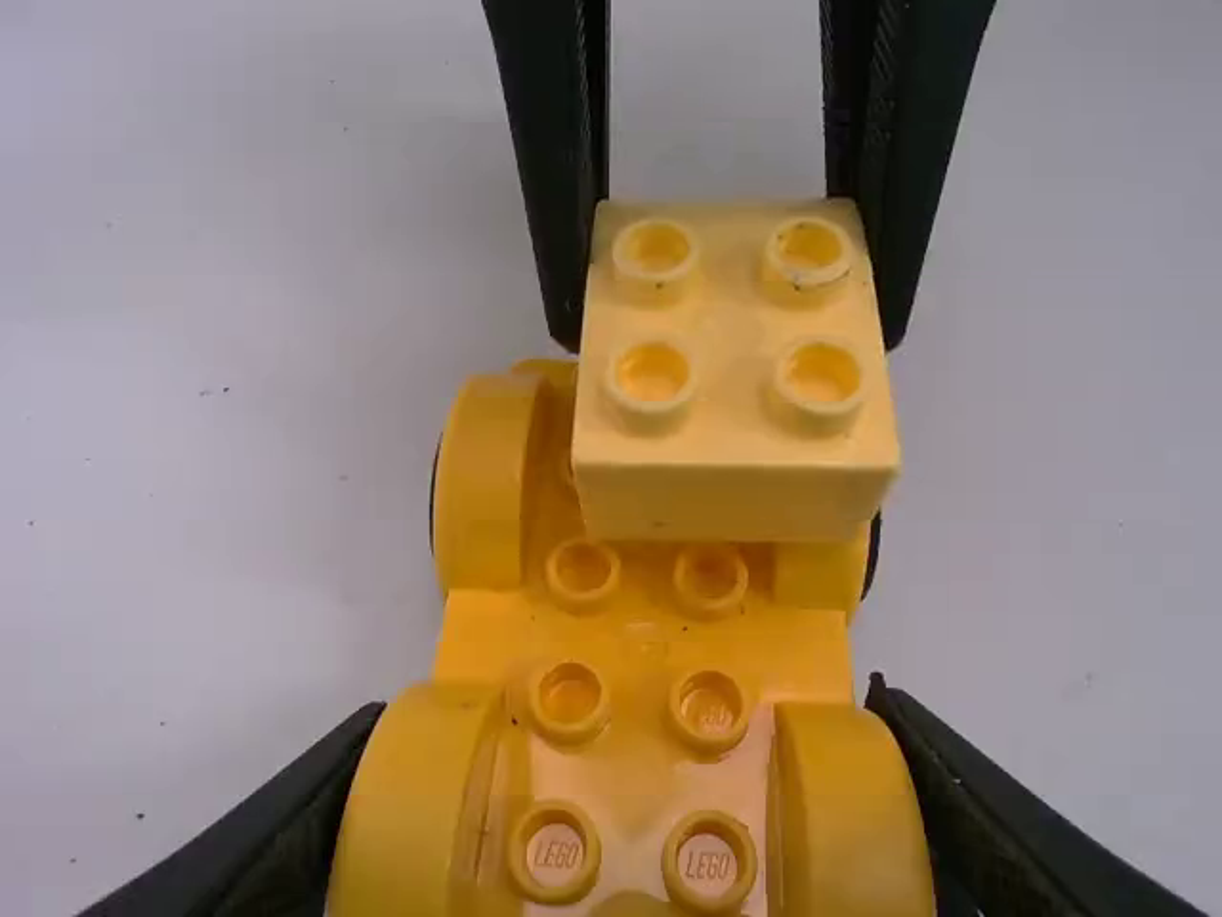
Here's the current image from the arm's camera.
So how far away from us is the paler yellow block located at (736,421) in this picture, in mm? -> Approximately 73 mm
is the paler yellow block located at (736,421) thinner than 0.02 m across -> No
